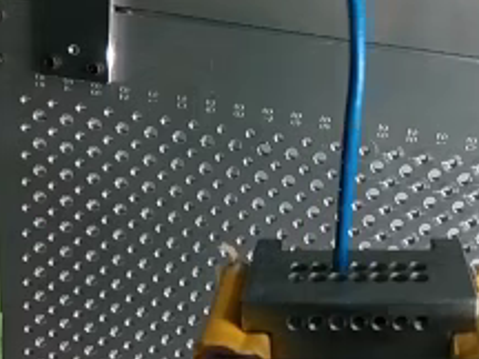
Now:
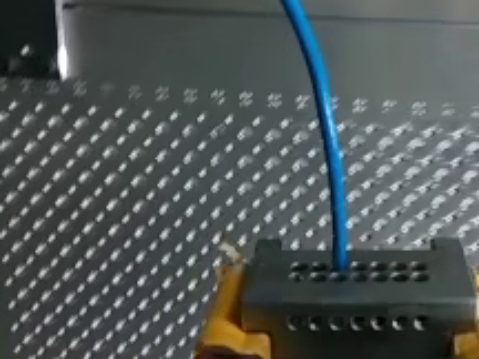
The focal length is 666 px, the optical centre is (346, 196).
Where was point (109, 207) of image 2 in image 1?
[143, 215]
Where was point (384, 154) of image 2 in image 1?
[431, 185]
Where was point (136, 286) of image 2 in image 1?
[161, 297]
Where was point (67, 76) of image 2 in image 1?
[113, 79]
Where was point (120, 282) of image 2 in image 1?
[145, 292]
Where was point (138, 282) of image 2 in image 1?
[164, 293]
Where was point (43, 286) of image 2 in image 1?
[62, 290]
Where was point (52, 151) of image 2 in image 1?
[88, 153]
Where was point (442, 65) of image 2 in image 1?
out of view
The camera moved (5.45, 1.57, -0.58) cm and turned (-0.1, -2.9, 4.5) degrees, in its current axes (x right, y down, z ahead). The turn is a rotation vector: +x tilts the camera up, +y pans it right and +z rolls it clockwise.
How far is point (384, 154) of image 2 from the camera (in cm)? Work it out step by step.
Match in image 1: (431, 185)
Lens distortion: small
Corrected for the turn = (431, 185) rotated by (0.1, 2.9, -4.5) degrees = (464, 176)
Shift in x = 464 − 384 = 80 px
Pixels from centre = 464 − 346 = 118 px
Depth = (focal length × move right − pixels from centre × move ahead) ÷ shift = (666 × 5.45 − 118 × (-0.58)) ÷ 80 = (3629.7 − (-68.44)) ÷ 80 = 3698.14 ÷ 80 = 46.2 cm
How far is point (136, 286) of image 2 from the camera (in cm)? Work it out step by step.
Match in image 1: (161, 297)
Lens distortion: small
Corrected for the turn = (161, 297) rotated by (0.1, 2.9, -4.5) degrees = (205, 307)
Shift in x = 205 − 136 = 69 px
Pixels from centre = 205 − 346 = -141 px
Depth = (focal length × move right − pixels from centre × move ahead) ÷ shift = (666 × 5.45 − (-141) × (-0.58)) ÷ 69 = (3629.7 − 81.78) ÷ 69 = 3547.92 ÷ 69 = 51.4 cm
